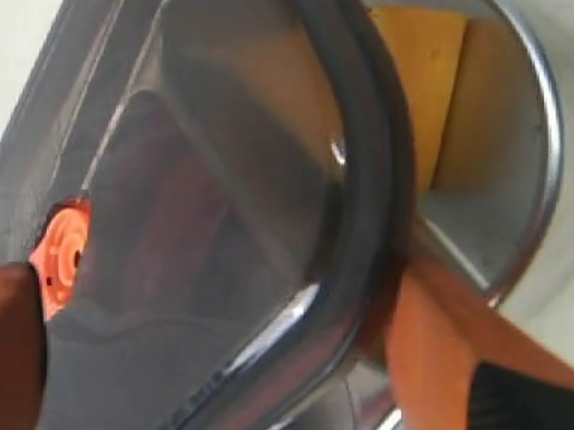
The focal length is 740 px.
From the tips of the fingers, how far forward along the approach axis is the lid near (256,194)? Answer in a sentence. Counting only the direction the gripper points, the lid near (256,194) is ahead of the jaw tips by 2.7 cm.
